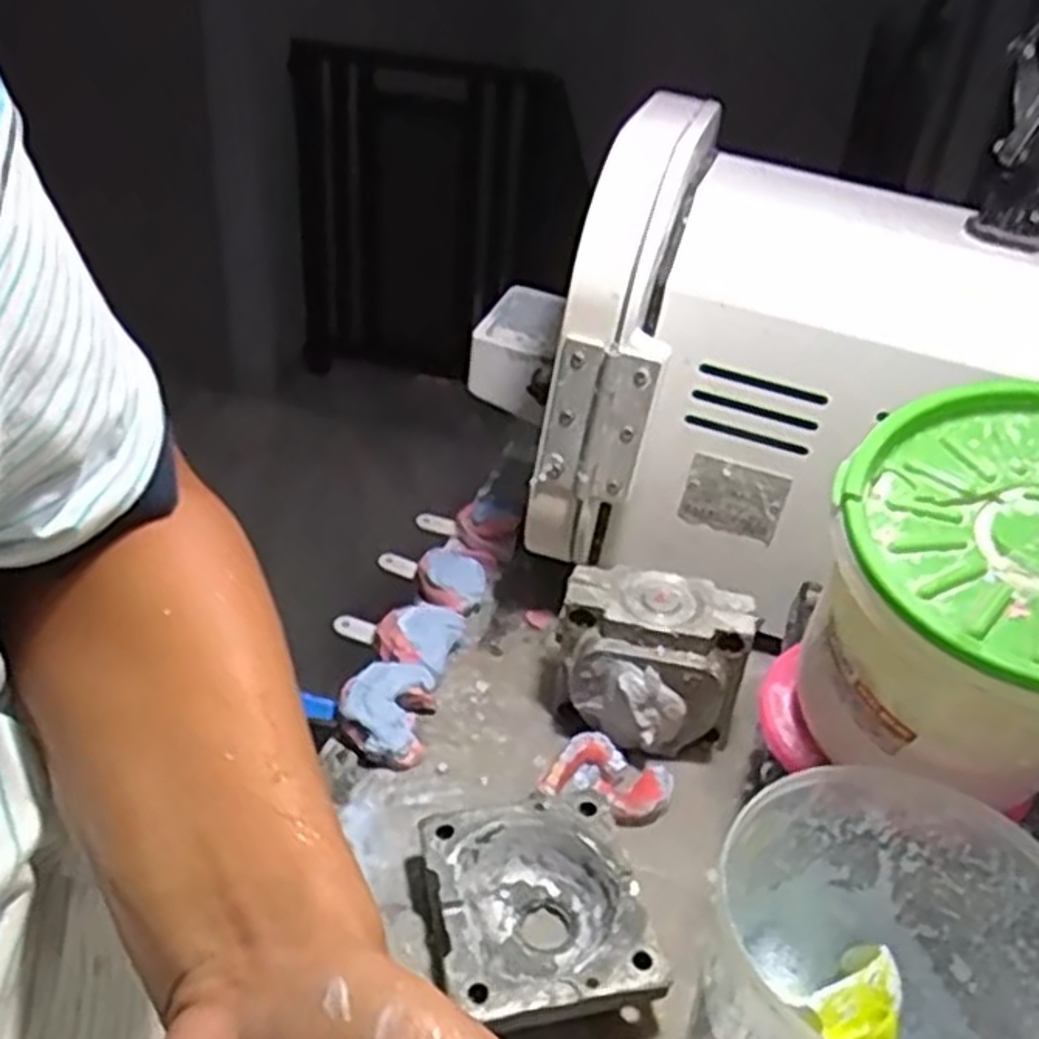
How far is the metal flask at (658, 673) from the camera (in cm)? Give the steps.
Opposite edges: (557, 628), (758, 628)
True span ≈ 14.0 cm
Apparent span = 758 - 557 = 201 px
Focal length ≈ 970 px
Depth = focal length × true span / apparent span = 970 × 14.0 / 201 = 67.6 cm
